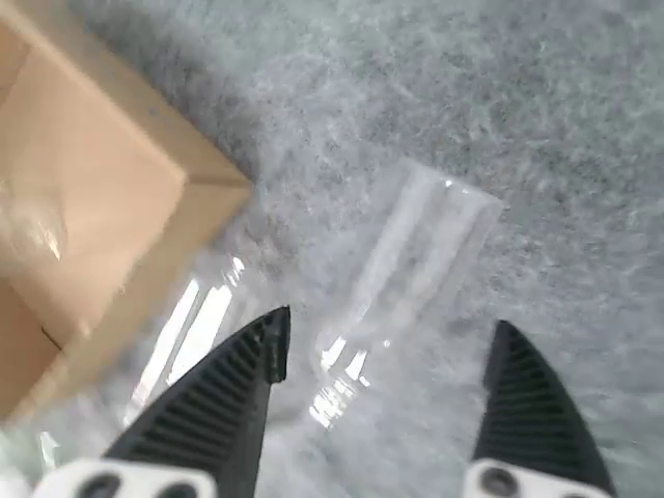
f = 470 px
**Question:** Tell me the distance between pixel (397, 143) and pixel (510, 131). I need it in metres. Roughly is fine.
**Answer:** It comes to 0.05 metres.

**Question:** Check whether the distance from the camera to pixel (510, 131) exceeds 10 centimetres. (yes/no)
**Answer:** yes

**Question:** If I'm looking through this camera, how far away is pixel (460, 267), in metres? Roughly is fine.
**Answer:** I'd estimate 0.20 metres.

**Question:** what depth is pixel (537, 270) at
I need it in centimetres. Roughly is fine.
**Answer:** It's roughly 19 centimetres from the lens.

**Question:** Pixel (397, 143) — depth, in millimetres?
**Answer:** Approximately 203 millimetres.

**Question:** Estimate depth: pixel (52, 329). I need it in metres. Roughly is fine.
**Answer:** Approximately 0.26 metres.

